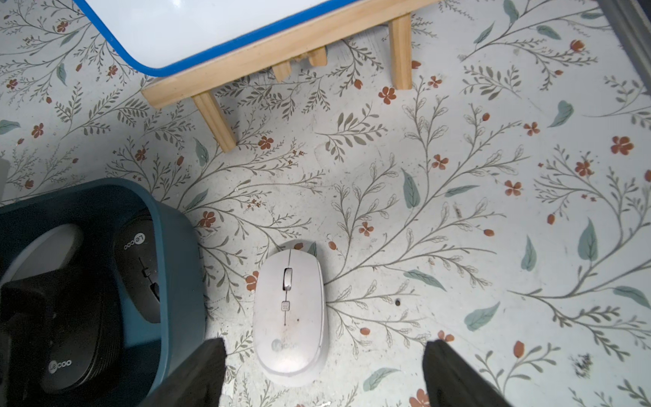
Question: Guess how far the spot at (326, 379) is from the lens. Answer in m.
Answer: ~0.209m

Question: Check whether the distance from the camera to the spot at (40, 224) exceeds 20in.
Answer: no

